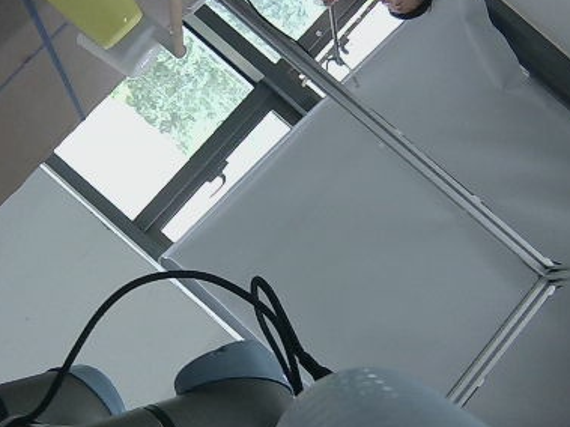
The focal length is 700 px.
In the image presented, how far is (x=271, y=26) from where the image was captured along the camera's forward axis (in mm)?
1423

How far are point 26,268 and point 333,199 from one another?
117.6 centimetres

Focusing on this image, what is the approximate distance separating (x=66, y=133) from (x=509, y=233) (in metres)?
0.897

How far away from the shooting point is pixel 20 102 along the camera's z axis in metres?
1.044

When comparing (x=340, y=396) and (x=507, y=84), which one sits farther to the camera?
(x=507, y=84)

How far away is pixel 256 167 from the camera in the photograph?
2742 millimetres

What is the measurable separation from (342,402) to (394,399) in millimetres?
14

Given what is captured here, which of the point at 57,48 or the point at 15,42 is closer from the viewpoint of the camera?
the point at 15,42

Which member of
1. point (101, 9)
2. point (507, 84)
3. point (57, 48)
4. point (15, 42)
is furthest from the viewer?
point (507, 84)

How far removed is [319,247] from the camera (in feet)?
8.857

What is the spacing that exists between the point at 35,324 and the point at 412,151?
1513 millimetres

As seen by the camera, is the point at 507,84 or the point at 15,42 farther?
the point at 507,84

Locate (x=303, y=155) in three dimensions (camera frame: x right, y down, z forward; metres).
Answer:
(0.070, -0.229, 2.779)

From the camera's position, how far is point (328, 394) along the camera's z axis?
0.605 feet

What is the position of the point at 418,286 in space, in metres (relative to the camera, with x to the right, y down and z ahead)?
(0.509, 0.280, 2.720)

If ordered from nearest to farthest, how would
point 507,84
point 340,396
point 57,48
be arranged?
point 340,396 < point 57,48 < point 507,84

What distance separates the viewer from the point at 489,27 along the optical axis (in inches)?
120.81

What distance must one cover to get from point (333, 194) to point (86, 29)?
2084mm

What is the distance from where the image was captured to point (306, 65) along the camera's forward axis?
4.672 feet

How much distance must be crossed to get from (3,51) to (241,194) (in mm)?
1828

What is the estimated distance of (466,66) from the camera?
10.164 feet

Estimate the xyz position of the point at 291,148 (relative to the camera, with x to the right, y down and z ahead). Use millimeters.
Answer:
(22, -258, 2775)

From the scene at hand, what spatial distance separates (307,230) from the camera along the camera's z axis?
8.883 ft
